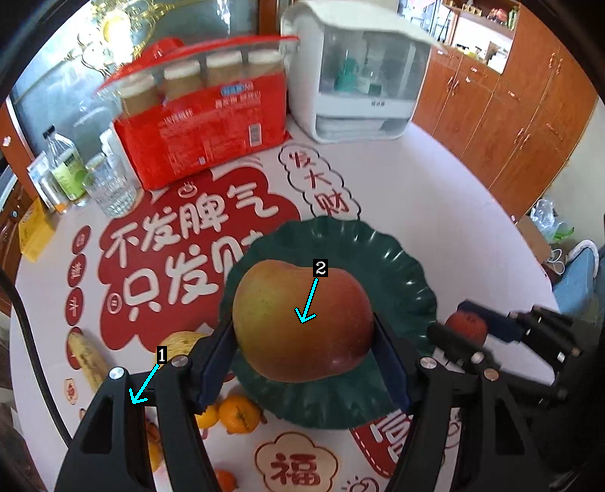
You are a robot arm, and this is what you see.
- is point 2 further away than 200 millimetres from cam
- No
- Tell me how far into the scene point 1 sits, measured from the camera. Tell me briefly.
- Somewhere near 53 millimetres.
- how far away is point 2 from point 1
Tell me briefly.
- About 72 millimetres, straight-line.
